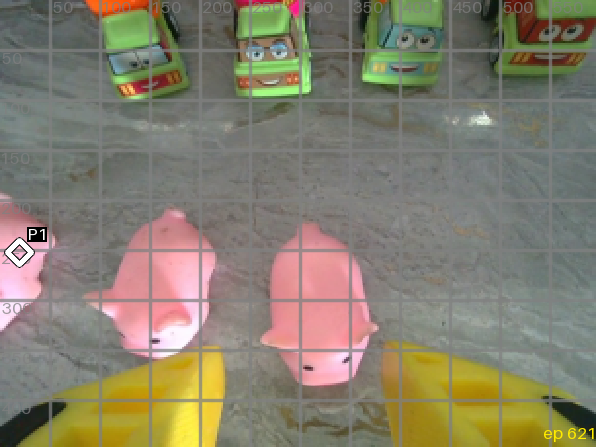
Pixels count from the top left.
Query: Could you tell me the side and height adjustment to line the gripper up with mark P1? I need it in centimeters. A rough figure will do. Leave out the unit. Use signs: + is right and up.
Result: [-10, 1]
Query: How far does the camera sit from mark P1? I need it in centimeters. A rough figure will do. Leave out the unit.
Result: 13
